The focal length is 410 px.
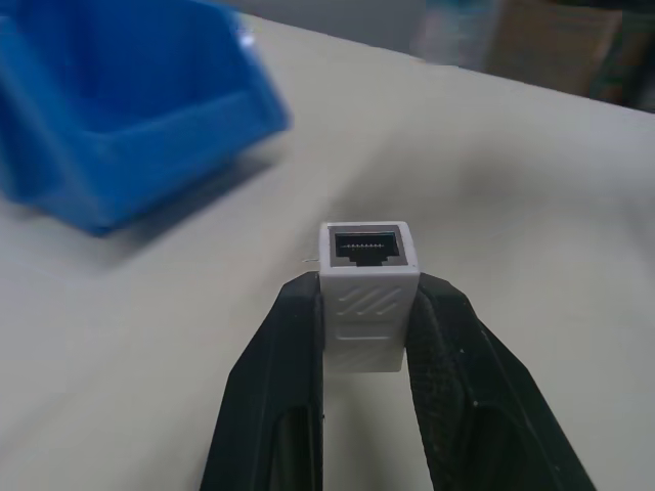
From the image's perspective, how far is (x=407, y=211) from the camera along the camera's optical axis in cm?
21.2

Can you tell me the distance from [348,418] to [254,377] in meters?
0.051

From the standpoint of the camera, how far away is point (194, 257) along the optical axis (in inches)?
6.41

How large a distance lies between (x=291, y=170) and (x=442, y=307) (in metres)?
0.168

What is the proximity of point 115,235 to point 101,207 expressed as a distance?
0.040 meters

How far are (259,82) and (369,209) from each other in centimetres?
8.5

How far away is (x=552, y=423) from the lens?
5.9 cm

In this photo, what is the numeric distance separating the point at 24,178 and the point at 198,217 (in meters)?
0.066

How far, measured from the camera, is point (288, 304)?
0.080m

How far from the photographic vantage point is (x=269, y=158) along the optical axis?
23.9cm

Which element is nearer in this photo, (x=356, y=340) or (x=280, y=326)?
(x=280, y=326)

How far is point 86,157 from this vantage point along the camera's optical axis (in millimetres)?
126

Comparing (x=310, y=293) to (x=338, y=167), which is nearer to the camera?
(x=310, y=293)

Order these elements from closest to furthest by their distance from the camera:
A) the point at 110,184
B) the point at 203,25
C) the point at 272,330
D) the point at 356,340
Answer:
the point at 272,330, the point at 356,340, the point at 110,184, the point at 203,25

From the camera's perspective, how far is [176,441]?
10.3 cm

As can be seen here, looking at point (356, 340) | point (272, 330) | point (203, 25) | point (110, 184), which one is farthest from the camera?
point (203, 25)

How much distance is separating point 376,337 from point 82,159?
10.6 centimetres

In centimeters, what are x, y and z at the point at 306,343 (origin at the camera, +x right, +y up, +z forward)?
(-0.4, -1.6, 6.9)

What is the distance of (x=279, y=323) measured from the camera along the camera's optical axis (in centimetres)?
7.4

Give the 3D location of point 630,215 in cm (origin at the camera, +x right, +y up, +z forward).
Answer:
(18.7, 2.0, 24.5)

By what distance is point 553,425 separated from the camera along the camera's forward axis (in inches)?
2.32

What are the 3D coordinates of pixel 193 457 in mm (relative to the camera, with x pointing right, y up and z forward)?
(-33, -53, 100)
